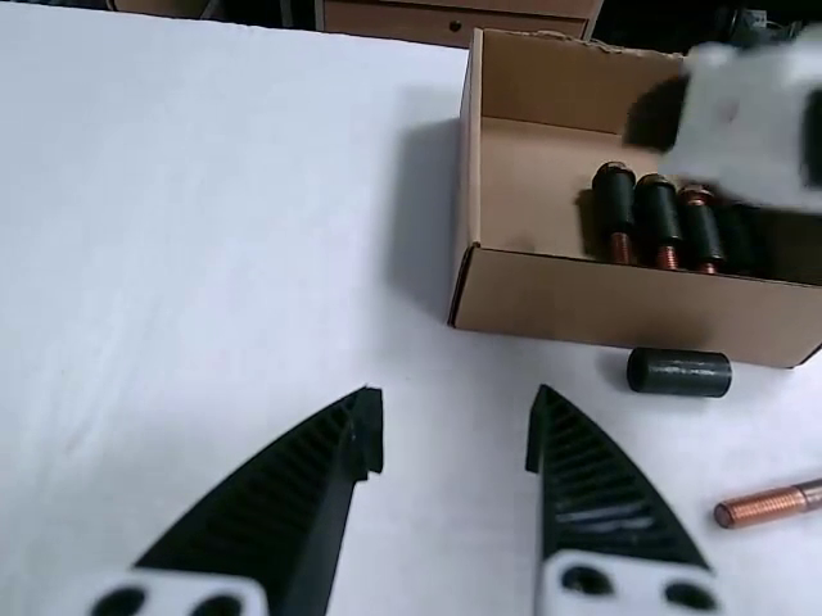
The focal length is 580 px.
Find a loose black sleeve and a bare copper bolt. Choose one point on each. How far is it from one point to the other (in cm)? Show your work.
Loose black sleeve: at (678, 372), depth ≈ 22.7 cm
Bare copper bolt: at (771, 504), depth ≈ 20.8 cm
Offset in the image plane ≈ 5.1 cm
Depth offset = 22.7 - 20.8 = 1.9 cm
Distance = √(offset in the image plane² + depth offset²) = √(5.1² + 1.9²) = 5.4 cm
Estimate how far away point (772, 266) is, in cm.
27.4
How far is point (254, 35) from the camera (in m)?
0.39
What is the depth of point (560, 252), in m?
0.28
